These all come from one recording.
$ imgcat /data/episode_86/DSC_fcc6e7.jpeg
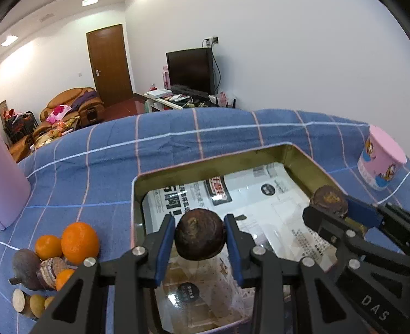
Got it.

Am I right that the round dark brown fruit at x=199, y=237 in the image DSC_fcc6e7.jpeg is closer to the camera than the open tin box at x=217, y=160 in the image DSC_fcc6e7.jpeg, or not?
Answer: Yes.
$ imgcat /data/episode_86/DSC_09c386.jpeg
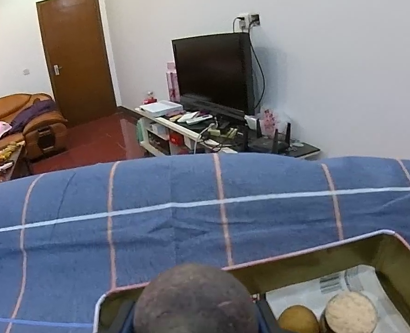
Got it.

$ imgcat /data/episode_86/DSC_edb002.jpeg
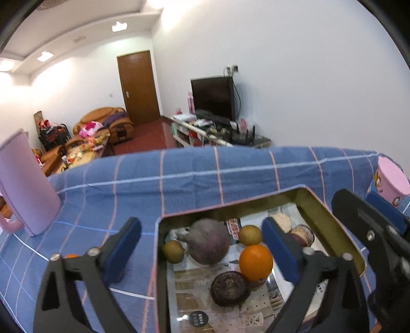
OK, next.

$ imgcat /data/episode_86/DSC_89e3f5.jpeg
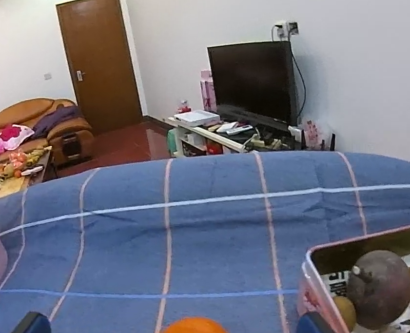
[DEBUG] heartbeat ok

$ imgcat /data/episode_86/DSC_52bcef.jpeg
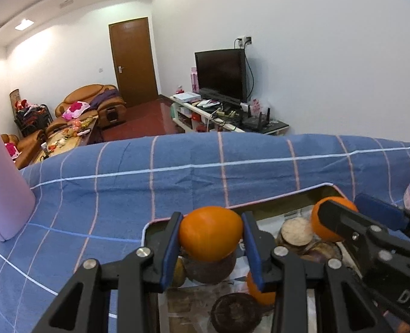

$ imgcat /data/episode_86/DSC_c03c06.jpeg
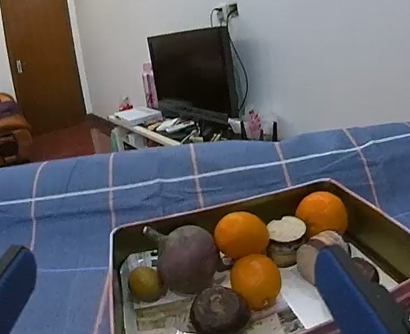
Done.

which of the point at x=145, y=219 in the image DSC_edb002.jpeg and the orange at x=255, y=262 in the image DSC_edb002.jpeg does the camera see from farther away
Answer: The point at x=145, y=219 in the image DSC_edb002.jpeg.
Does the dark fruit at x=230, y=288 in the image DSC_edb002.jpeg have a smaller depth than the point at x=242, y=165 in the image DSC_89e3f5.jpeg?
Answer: Yes.
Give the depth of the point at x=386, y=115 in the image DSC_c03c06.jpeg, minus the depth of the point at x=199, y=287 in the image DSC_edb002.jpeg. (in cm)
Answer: 96.3 centimetres.
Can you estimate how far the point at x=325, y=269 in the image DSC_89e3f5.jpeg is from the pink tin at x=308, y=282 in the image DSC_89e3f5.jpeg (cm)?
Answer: 3.6 centimetres.
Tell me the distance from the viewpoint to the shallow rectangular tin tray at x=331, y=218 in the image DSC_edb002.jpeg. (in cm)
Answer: 13.3 centimetres.
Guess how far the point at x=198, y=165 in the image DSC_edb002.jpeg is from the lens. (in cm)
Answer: 24.3 centimetres.
